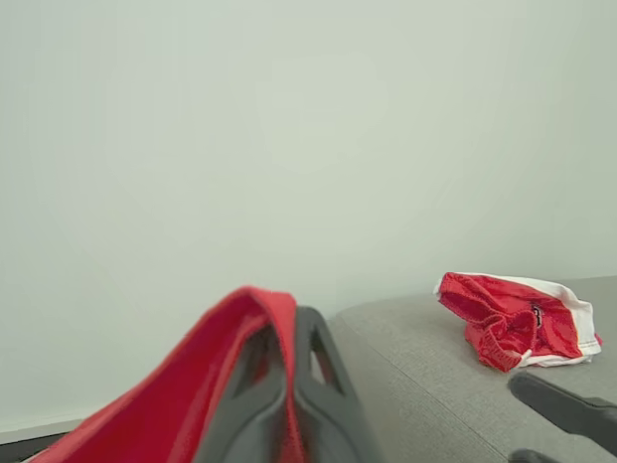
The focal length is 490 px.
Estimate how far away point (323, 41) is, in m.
0.643
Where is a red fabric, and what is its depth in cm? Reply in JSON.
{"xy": [495, 303], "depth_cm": 62.6}
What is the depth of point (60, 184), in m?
0.598
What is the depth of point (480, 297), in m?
0.636
